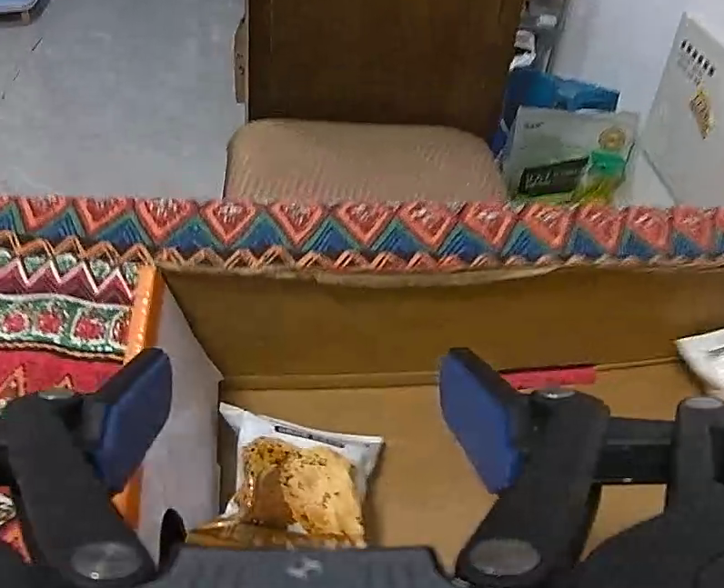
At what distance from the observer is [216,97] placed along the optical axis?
1854 mm

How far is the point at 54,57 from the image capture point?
1920mm

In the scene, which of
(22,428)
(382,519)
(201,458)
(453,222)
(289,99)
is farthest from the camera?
(289,99)

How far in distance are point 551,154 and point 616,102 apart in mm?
240

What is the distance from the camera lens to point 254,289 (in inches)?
9.41

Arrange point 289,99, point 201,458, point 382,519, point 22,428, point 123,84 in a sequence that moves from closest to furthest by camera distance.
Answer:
point 22,428
point 201,458
point 382,519
point 289,99
point 123,84

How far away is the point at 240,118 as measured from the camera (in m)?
1.795

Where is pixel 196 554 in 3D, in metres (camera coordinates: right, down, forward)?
(-0.016, 0.026, 0.063)

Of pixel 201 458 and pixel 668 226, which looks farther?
pixel 668 226

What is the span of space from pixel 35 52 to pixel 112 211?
1.987m

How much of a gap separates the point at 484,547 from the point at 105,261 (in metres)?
0.290

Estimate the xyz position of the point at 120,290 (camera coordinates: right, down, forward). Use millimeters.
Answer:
(-113, 0, 308)

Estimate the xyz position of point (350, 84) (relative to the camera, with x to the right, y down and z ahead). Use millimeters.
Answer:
(-14, -286, 900)

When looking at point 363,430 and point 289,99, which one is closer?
point 363,430

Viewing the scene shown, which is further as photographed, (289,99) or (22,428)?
(289,99)

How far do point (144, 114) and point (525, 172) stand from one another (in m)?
1.029

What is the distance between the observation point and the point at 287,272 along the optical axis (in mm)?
237

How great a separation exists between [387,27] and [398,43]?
0.028m

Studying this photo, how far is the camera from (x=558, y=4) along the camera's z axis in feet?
5.647

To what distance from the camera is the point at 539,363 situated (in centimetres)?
28.7

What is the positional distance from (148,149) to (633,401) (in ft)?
5.156

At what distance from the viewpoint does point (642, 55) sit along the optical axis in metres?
1.371

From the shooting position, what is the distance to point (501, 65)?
0.907 m
